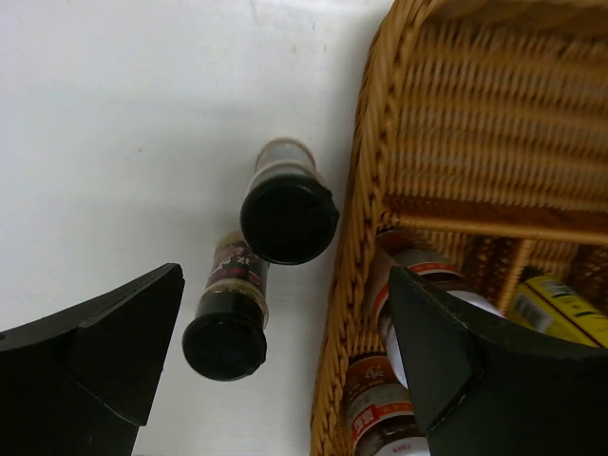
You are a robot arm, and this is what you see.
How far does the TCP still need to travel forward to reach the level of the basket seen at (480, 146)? Measured along the approach axis, the fingertips are short of the basket seen at (480, 146) by 12 centimeters.
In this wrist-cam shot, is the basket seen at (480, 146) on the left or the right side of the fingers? Aligning the TCP with the basket seen at (480, 146) requires a shift to the right.
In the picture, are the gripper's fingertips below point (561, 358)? Nope.
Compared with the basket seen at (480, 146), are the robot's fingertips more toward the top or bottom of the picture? The robot's fingertips are closer to the bottom edge than the basket seen at (480, 146).
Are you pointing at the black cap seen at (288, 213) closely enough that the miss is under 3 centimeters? yep
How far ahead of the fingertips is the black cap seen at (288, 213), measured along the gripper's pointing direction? The axial distance from the jaws to the black cap seen at (288, 213) is 2 centimeters.
